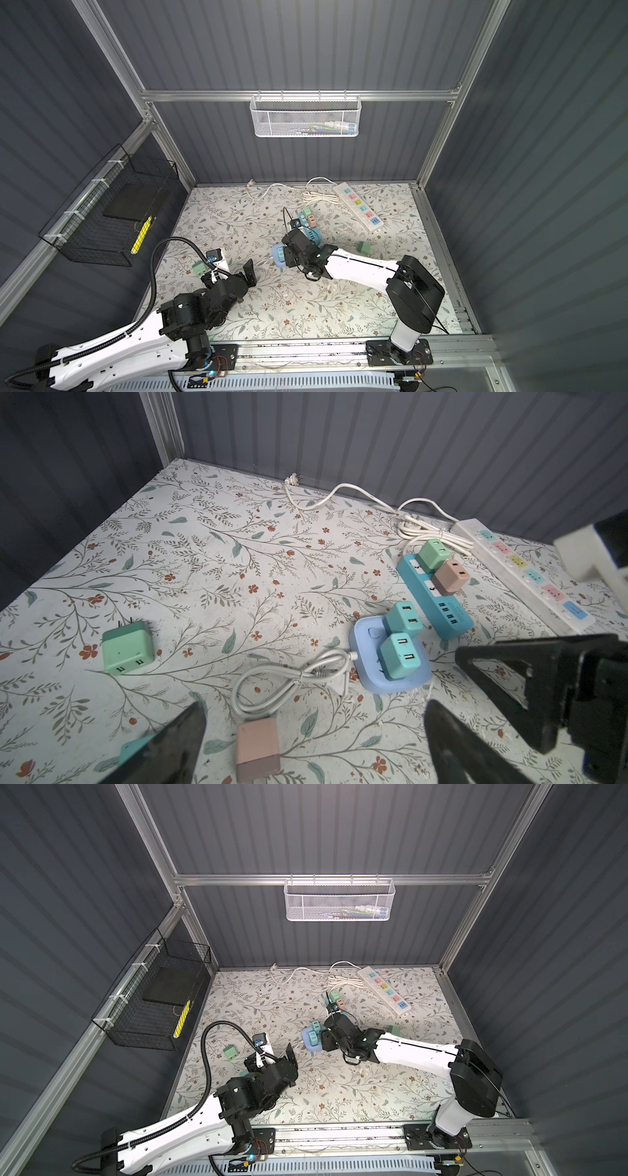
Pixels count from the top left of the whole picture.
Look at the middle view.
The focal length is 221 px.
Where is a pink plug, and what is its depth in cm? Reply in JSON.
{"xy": [259, 745], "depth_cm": 21.9}
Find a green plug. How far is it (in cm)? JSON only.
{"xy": [126, 647], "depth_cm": 25.1}
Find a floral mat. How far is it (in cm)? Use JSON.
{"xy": [237, 534], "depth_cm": 42.8}
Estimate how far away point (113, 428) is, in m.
0.422
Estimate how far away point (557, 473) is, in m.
0.526
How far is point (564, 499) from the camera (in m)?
0.565
